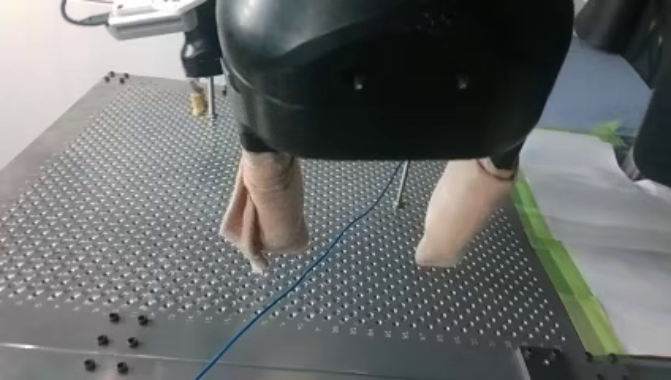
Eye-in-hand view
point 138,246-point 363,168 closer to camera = point 138,246
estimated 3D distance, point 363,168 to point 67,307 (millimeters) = 496
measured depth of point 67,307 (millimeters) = 517
